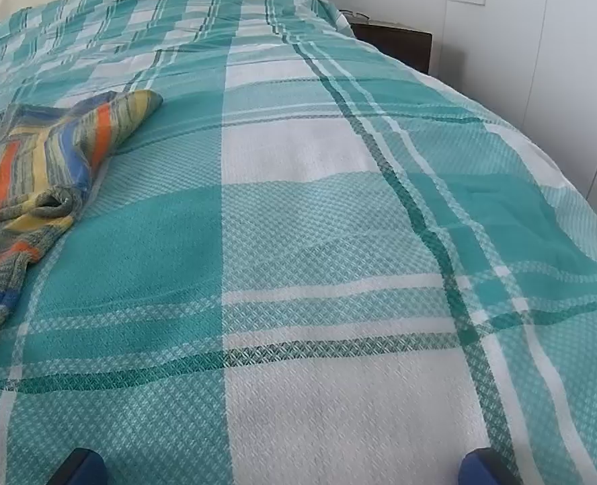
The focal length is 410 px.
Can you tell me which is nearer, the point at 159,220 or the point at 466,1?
the point at 159,220

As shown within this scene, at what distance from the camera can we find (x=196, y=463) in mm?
88

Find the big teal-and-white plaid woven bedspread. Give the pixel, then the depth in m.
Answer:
(342, 289), 0.134 m

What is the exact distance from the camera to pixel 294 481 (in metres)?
0.085

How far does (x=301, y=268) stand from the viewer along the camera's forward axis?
14.3 centimetres

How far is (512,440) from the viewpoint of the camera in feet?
0.301

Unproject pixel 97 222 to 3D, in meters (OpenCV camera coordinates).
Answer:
(-0.092, -0.013, 0.175)

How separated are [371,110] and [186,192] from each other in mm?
147

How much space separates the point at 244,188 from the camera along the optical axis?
0.619 feet

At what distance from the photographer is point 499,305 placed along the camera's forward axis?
13.1cm

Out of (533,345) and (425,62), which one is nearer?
(533,345)

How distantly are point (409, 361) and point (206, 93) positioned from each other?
28.4 cm

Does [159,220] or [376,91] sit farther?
[376,91]

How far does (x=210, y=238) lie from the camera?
0.159 m

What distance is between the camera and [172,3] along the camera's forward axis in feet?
3.786

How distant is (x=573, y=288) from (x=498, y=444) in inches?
3.38

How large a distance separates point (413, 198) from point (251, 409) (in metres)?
0.122

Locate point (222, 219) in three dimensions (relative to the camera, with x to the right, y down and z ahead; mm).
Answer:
(-31, -10, 169)
